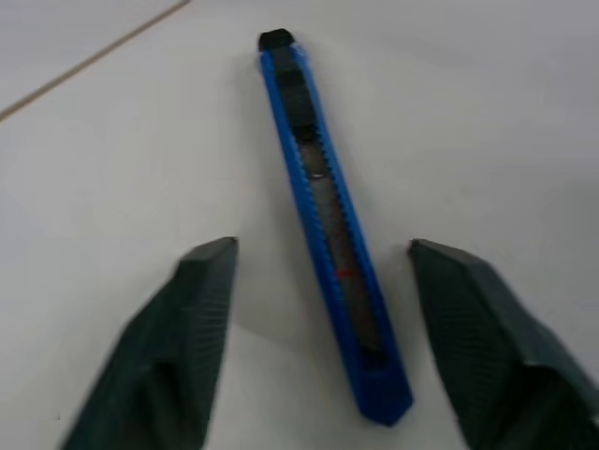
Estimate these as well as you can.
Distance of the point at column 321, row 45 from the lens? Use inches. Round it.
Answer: Roughly 5 inches.
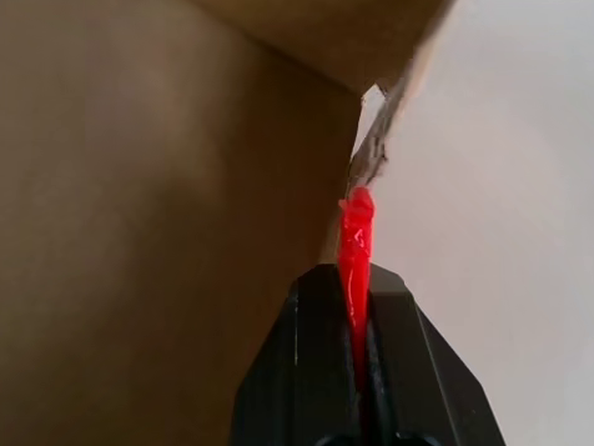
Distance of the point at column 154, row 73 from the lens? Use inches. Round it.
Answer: Roughly 5 inches.
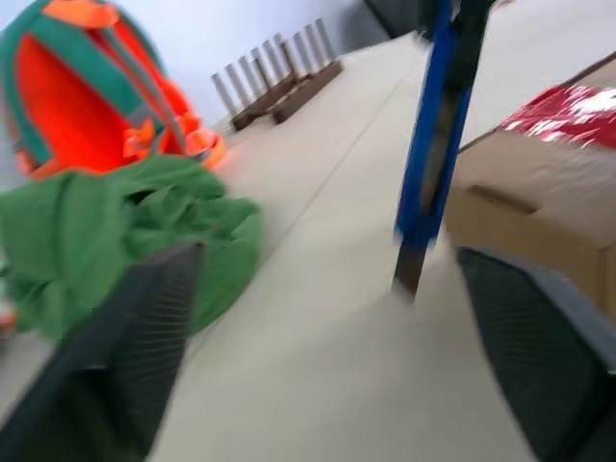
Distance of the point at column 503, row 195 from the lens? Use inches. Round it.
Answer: Roughly 6 inches.
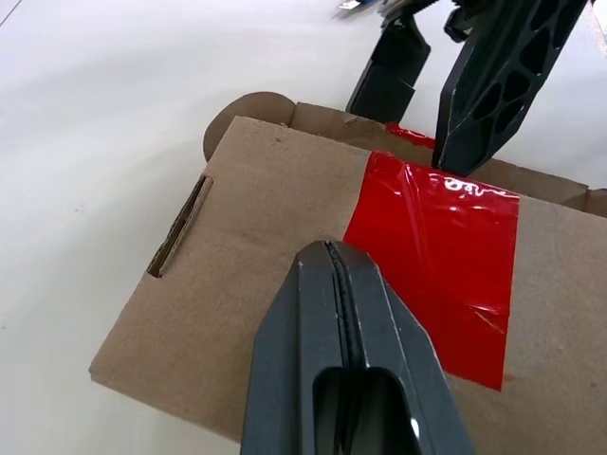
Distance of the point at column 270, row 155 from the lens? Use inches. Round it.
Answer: Roughly 5 inches.
